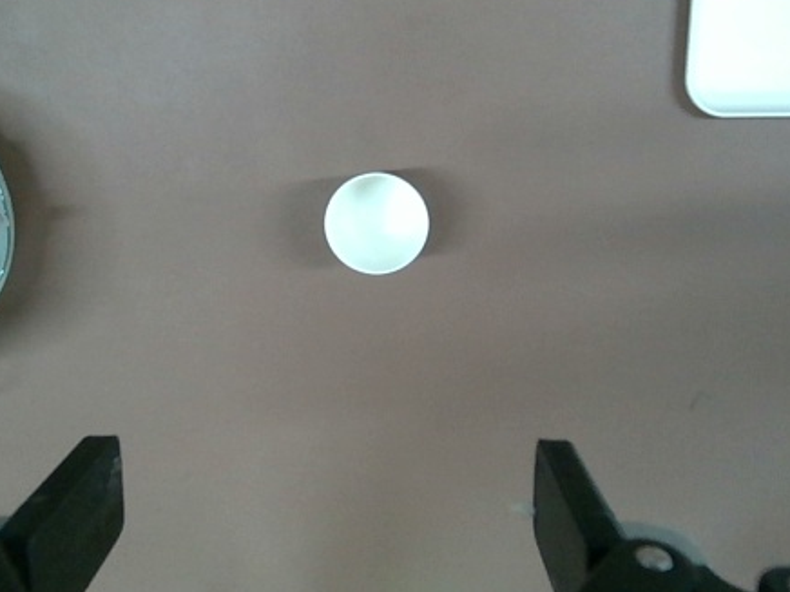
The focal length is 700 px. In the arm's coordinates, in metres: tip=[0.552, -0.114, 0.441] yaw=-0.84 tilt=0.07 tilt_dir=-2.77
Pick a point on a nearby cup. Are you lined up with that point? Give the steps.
Nearby cup: pixel (375, 225)
Spot straight below the gripper: (369, 223)
Offset right in the picture ≈ 0.004 m
Offset up in the picture ≈ -0.001 m
Picture right, in the arm's axes = (cos(yaw), sin(yaw)) = (cos(-0.84), sin(-0.84)) = (0.667, -0.745)
Picture up, in the arm's axes = (-sin(yaw), cos(yaw)) = (0.745, 0.667)
Move = offset right × picture right + offset up × picture up = 0.004 × (0.667, -0.745) + (-0.001) × (0.745, 0.667) = (0.002, -0.004) m
Target = tip + move = (0.552, -0.114) + (0.002, -0.004) = (0.554, -0.118) m
Length of the move = √(0.002² + (-0.004)²) = 0.004 m
Lined up (within 0.02 m)? 0.004 < 0.02, so yes
